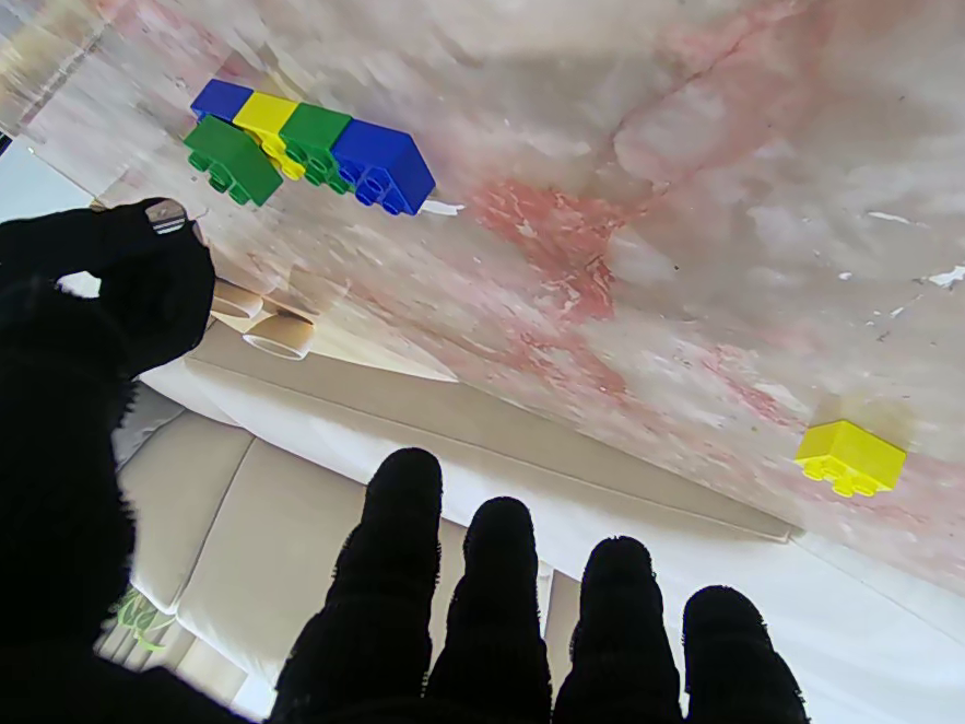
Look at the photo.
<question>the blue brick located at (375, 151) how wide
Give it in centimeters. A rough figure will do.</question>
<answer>Maybe 4 centimeters.</answer>
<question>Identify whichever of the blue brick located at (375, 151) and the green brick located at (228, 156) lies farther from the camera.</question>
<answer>The green brick is farther.</answer>
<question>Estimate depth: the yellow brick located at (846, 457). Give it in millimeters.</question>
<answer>Looks like 267 millimeters.</answer>
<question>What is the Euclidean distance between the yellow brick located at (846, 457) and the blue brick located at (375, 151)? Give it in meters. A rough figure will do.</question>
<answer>~0.24 meters</answer>
